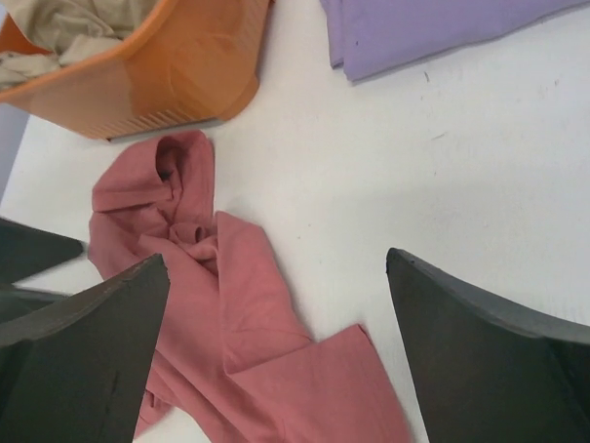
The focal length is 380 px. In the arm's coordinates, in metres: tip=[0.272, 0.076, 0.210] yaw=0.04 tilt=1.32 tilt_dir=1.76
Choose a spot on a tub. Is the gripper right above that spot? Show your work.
Tub: at (163, 62)
Spot straight below the gripper: (402, 319)
Offset right in the image ≈ -0.169 m
Offset up in the image ≈ 0.240 m
Image right, in the arm's axes = (cos(yaw), sin(yaw)) = (cos(0.04), sin(0.04)) = (0.999, 0.040)
Image up, in the arm's axes = (-sin(yaw), cos(yaw)) = (-0.040, 0.999)
Move = offset right · image right + offset up · image up = -0.169 · (0.999, 0.040) + 0.240 · (-0.040, 0.999) = (-0.178, 0.233) m
Target = tip + move = (0.272, 0.076) + (-0.178, 0.233) = (0.094, 0.309) m
Distance to move = √((-0.178)² + 0.233²) = 0.293 m
Lined up (within 0.02 m)? 0.293 ≥ 0.02, so no
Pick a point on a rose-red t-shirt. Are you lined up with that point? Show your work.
Rose-red t-shirt: at (231, 326)
Spot straight below the gripper: (402, 319)
Offset right in the image ≈ -0.154 m
Offset up in the image ≈ 0.000 m
Image right, in the arm's axes = (cos(yaw), sin(yaw)) = (cos(0.04), sin(0.04)) = (0.999, 0.040)
Image up, in the arm's axes = (-sin(yaw), cos(yaw)) = (-0.040, 0.999)
Move = offset right · image right + offset up · image up = -0.154 · (0.999, 0.040) + 0.000 · (-0.040, 0.999) = (-0.154, -0.006) m
Target = tip + move = (0.272, 0.076) + (-0.154, -0.006) = (0.118, 0.070) m
Distance to move = √((-0.154)² + (-0.006)²) = 0.154 m
Lined up (within 0.02 m)? 0.154 ≥ 0.02, so no
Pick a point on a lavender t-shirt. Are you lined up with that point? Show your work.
Lavender t-shirt: at (436, 14)
Spot straight below the gripper: (402, 319)
Offset right in the image ≈ 0.074 m
Offset up in the image ≈ 0.282 m
Image right, in the arm's axes = (cos(yaw), sin(yaw)) = (cos(0.04), sin(0.04)) = (0.999, 0.040)
Image up, in the arm's axes = (-sin(yaw), cos(yaw)) = (-0.040, 0.999)
Move = offset right · image right + offset up · image up = 0.074 · (0.999, 0.040) + 0.282 · (-0.040, 0.999) = (0.063, 0.285) m
Target = tip + move = (0.272, 0.076) + (0.063, 0.285) = (0.335, 0.361) m
Distance to move = √(0.063² + 0.285²) = 0.292 m
Lined up (within 0.02 m)? 0.292 ≥ 0.02, so no
